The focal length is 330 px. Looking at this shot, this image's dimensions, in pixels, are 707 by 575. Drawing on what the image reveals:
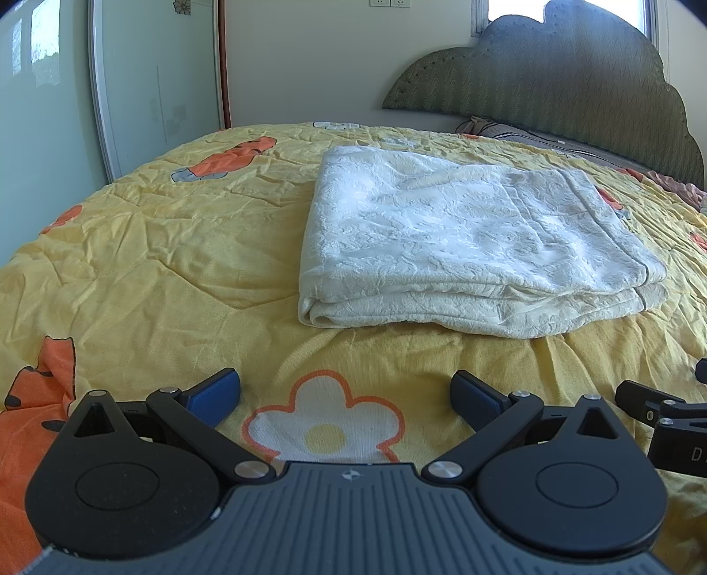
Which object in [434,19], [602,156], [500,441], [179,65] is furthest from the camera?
[602,156]

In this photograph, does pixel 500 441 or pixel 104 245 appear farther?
pixel 104 245

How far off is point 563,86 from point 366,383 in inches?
64.72

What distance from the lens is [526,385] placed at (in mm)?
142

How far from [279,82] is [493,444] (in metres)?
1.583

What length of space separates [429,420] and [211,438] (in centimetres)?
9.5

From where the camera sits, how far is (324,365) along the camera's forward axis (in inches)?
6.05

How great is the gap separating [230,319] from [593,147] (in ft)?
5.800

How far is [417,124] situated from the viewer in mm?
1297

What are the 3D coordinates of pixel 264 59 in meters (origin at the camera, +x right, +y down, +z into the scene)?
(-0.386, -1.070, 1.168)

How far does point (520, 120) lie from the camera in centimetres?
118.4

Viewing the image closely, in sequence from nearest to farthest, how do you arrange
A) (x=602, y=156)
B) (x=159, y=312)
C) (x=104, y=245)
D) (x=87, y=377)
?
(x=87, y=377) < (x=159, y=312) < (x=104, y=245) < (x=602, y=156)

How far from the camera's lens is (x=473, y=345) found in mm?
163

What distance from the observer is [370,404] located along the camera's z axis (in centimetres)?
13.9

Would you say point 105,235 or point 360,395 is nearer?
point 360,395

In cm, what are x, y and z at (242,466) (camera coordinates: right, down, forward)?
(-2.3, 3.6, 6.1)

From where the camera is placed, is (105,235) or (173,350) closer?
(173,350)

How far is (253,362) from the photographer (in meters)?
0.155

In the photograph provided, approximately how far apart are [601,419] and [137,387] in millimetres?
190

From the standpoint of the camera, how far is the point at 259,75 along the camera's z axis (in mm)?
1218

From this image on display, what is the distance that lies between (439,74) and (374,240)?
1.350m

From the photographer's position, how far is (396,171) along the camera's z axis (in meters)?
0.291

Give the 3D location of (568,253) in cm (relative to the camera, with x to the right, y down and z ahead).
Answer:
(14.4, -2.9, 18.2)
